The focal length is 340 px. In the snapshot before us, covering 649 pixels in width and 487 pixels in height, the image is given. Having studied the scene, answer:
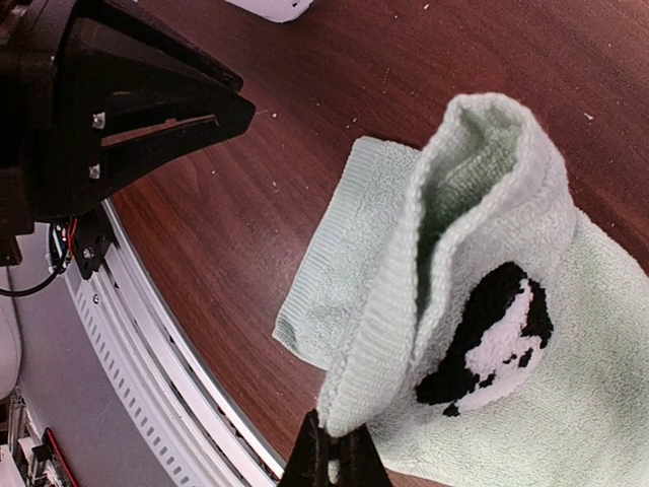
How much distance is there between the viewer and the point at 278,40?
0.225 m

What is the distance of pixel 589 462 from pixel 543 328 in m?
0.074

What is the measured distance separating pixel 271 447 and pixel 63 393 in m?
0.343

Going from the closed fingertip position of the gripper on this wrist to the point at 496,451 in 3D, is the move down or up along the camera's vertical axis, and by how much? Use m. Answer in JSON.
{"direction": "down", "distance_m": 0.035}

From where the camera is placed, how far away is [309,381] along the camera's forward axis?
0.199 meters

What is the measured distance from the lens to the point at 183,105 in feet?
0.417

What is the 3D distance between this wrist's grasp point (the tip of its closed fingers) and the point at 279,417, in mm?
135

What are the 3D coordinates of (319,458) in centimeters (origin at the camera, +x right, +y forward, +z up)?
(-0.2, 6.8, -4.9)

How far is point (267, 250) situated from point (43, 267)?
0.391 m

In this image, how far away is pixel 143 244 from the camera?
0.884ft

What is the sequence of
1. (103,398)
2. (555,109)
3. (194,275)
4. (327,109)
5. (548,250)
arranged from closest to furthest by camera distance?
(548,250) < (555,109) < (327,109) < (194,275) < (103,398)

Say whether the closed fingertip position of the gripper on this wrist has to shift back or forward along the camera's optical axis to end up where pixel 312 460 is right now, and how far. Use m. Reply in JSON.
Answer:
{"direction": "back", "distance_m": 0.026}

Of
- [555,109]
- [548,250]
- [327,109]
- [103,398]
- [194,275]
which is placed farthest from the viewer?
[103,398]

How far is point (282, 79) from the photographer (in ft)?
0.724

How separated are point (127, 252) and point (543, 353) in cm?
31.8

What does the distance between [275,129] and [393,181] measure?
0.091m

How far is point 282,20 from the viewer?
0.211 meters

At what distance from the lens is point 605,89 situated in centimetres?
13.8

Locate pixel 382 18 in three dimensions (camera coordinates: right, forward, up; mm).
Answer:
(35, 193, 147)

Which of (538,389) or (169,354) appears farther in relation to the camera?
(169,354)

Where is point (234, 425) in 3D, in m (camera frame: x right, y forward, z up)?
(-0.069, 0.221, -0.134)

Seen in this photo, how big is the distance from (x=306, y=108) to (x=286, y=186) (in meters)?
0.053

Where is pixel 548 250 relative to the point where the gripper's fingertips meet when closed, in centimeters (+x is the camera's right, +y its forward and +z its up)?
(7.8, 1.6, 5.1)

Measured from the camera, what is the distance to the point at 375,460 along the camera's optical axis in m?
0.065

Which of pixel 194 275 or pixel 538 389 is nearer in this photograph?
pixel 538 389

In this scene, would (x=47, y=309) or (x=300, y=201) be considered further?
(x=47, y=309)

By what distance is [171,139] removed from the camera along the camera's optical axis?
11.4cm
